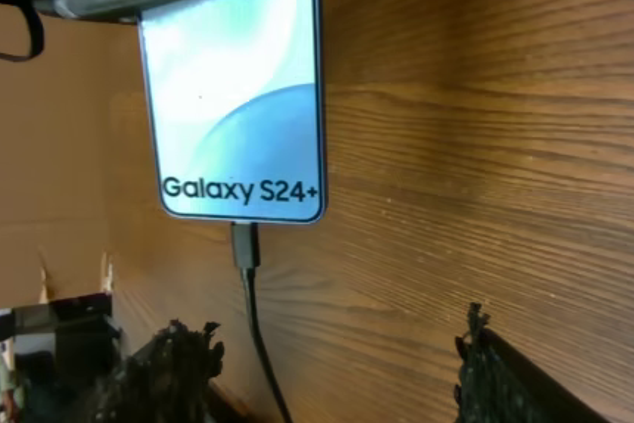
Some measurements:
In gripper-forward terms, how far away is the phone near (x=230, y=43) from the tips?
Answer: 11.8 centimeters
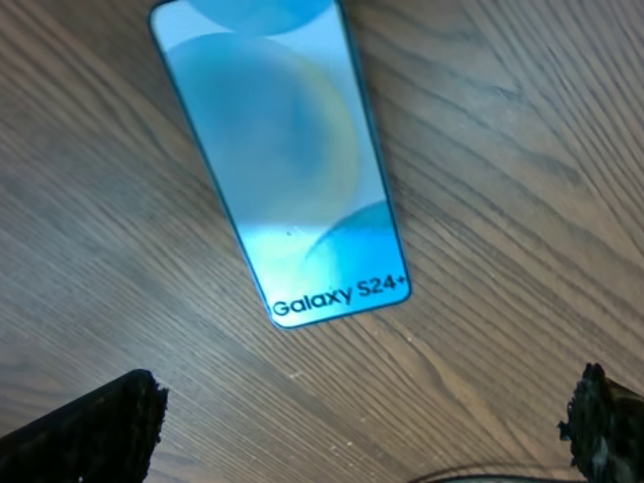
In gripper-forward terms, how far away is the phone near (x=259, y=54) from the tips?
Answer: 11.9 centimeters
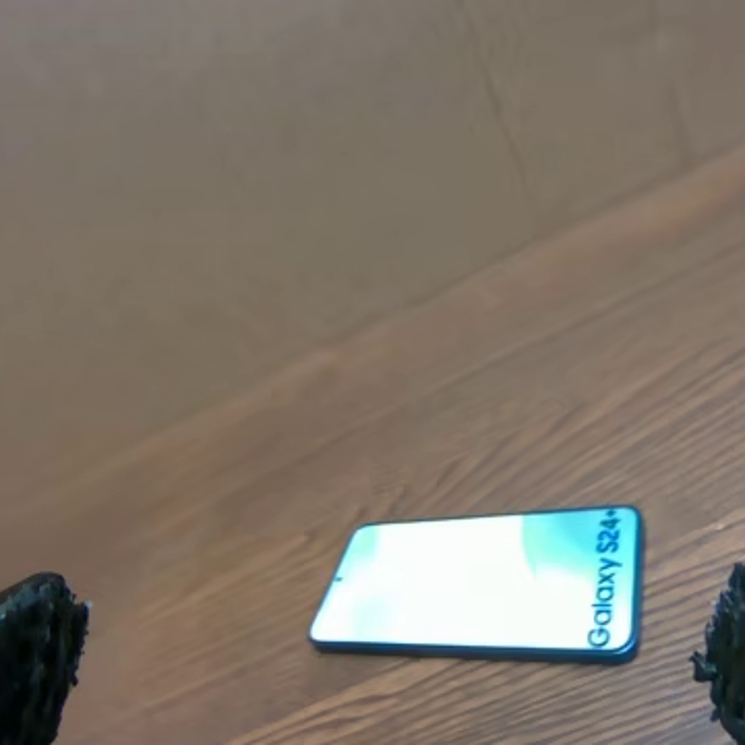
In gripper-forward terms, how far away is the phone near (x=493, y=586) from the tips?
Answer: 16.0 centimeters
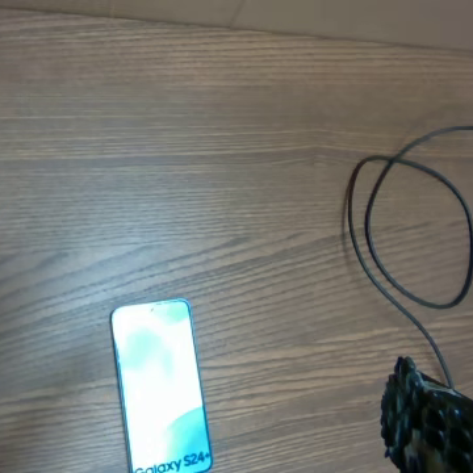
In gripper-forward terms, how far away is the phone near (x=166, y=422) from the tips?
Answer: 20.4 centimeters
